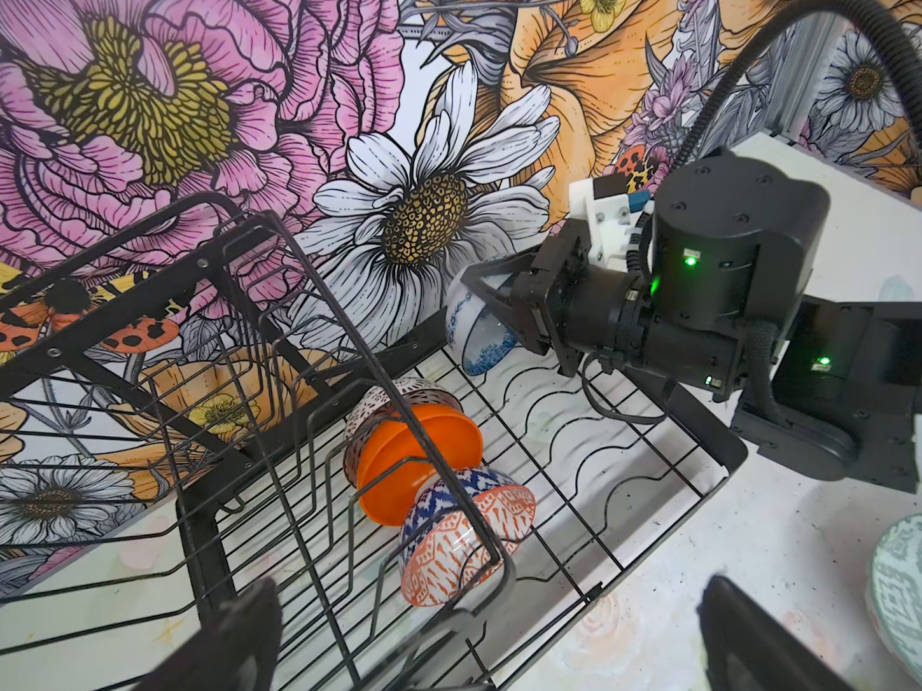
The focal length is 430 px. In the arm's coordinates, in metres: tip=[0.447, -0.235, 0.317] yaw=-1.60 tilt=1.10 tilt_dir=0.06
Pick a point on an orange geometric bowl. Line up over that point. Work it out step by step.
Orange geometric bowl: at (452, 561)
Spot straight below the gripper: (553, 666)
Offset right in the picture ≈ -0.060 m
Offset up in the picture ≈ 0.054 m
Picture right, in the arm's axes = (cos(yaw), sin(yaw)) = (cos(-1.60), sin(-1.60)) = (-0.029, -1.000)
Picture up, in the arm's axes = (-sin(yaw), cos(yaw)) = (1.000, -0.029)
Move = offset right × picture right + offset up × picture up = -0.060 × (-0.029, -1.000) + 0.054 × (1.000, -0.029) = (0.056, 0.058) m
New position = tip + move = (0.447, -0.235) + (0.056, 0.058) = (0.503, -0.177) m
Length of the move = √(0.056² + 0.058²) = 0.081 m
Lined up to begin with (within 0.02 m)? 0.081 ≥ 0.02, so no
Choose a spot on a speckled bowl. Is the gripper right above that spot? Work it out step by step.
Speckled bowl: at (364, 415)
Spot straight below the gripper: (553, 666)
Offset right in the picture ≈ -0.131 m
Offset up in the picture ≈ 0.155 m
Picture right, in the arm's axes = (cos(yaw), sin(yaw)) = (cos(-1.60), sin(-1.60)) = (-0.029, -1.000)
Picture up, in the arm's axes = (-sin(yaw), cos(yaw)) = (1.000, -0.029)
Move = offset right × picture right + offset up × picture up = -0.131 × (-0.029, -1.000) + 0.155 × (1.000, -0.029) = (0.159, 0.127) m
New position = tip + move = (0.447, -0.235) + (0.159, 0.127) = (0.606, -0.108) m
Length of the move = √(0.159² + 0.127²) = 0.203 m
Lined up (within 0.02 m)? 0.203 ≥ 0.02, so no
